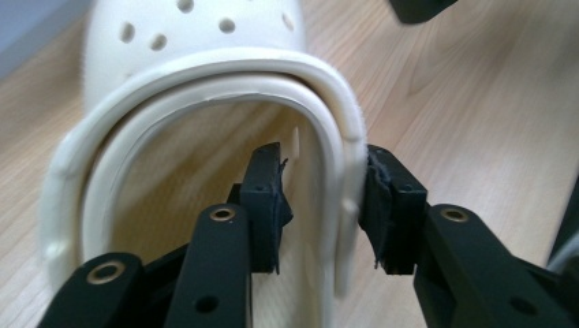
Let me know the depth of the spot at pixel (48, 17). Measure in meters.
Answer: 0.162 m
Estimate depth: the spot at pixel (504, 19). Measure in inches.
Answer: 9.1 in
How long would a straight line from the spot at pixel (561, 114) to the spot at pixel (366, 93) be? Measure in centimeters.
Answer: 15.1 cm
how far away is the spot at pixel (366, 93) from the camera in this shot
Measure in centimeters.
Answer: 19.2 cm
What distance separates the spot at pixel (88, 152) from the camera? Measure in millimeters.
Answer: 82 mm
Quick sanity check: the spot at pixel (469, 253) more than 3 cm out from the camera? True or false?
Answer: True
